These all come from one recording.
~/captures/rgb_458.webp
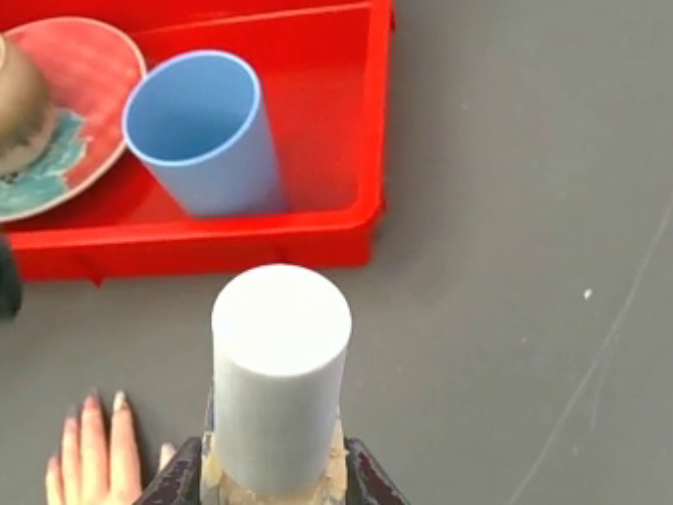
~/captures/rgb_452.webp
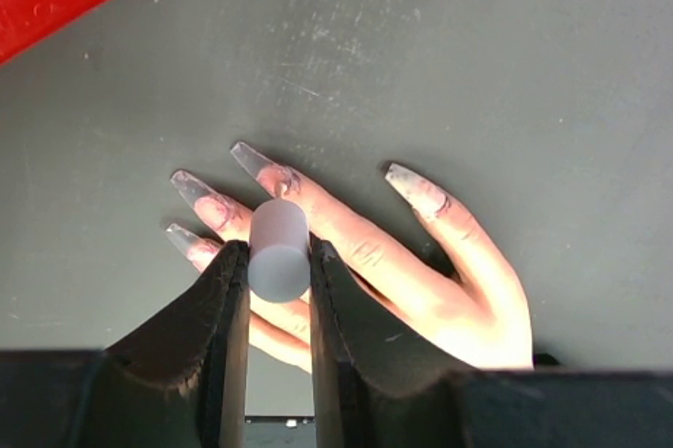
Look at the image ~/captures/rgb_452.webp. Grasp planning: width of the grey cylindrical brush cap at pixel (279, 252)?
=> Roughly 13mm
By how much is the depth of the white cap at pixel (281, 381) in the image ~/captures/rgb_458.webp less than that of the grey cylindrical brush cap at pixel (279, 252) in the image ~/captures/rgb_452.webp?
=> 43mm
